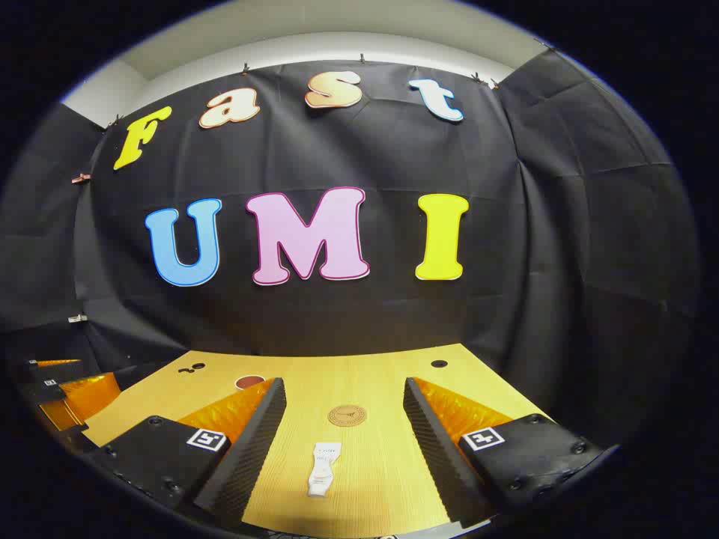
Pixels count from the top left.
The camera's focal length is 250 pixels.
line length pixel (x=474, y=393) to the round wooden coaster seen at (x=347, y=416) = 33.0 centimeters
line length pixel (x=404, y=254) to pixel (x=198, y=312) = 75.8 centimeters
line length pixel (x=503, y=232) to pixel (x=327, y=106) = 78.9 centimeters
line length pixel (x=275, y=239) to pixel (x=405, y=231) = 39.9 centimeters
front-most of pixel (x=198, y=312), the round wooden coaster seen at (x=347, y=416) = the round wooden coaster seen at (x=347, y=416)
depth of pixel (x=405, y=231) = 73.6 centimeters
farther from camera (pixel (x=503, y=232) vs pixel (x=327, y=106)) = pixel (x=503, y=232)
